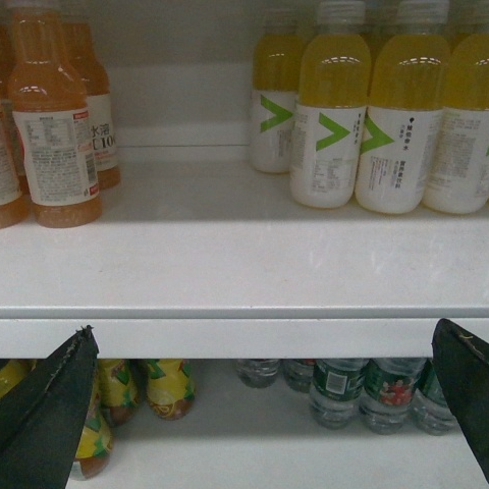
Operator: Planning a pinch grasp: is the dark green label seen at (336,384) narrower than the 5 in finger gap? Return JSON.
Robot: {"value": true}
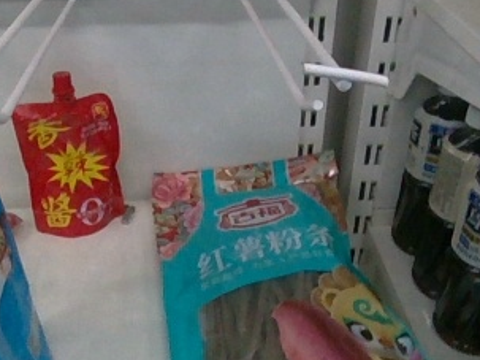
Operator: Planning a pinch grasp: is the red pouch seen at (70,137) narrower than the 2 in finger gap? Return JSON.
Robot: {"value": false}
